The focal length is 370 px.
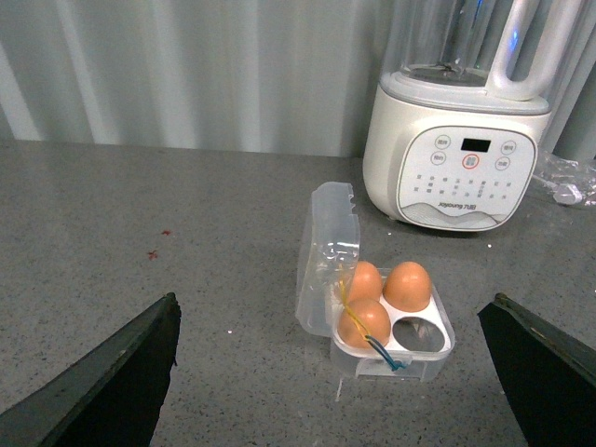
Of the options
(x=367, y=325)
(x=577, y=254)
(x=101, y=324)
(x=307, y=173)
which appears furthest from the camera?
(x=307, y=173)

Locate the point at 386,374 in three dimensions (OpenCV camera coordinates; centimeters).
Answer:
(7.2, 11.9, 30.3)

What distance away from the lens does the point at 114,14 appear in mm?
593

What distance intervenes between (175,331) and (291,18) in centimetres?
61.9

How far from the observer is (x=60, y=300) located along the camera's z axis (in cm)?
35.9

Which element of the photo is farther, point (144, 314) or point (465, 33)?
point (465, 33)

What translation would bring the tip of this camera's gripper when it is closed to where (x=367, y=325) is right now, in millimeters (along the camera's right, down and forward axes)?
(44, 51, 178)

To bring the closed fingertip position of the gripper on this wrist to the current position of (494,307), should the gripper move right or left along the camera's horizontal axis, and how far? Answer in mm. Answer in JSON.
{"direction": "right", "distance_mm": 42}

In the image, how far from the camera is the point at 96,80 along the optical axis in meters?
0.647

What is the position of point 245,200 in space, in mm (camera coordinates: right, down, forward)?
(-78, -42, 555)

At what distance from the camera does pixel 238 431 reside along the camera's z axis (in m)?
0.259

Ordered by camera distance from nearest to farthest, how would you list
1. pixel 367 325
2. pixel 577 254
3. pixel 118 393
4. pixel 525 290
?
pixel 118 393 < pixel 367 325 < pixel 525 290 < pixel 577 254

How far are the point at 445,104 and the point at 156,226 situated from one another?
0.379 meters

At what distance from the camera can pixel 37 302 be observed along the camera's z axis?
355mm

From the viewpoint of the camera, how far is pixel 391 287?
326 mm

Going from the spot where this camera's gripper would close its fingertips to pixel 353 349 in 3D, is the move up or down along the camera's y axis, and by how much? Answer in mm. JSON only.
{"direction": "down", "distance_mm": 72}

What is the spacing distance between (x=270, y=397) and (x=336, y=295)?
0.094m

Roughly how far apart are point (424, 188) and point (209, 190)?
1.044 ft

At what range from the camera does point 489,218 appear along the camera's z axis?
459 mm

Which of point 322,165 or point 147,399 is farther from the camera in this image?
point 322,165

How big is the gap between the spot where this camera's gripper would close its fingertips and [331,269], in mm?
151

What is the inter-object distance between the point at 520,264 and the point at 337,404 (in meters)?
0.312

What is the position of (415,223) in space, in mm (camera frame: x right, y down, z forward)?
(151, -7, 474)

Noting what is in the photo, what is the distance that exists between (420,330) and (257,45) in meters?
0.525

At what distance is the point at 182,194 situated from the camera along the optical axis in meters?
0.562

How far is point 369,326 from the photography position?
0.917ft

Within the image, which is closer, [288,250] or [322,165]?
[288,250]
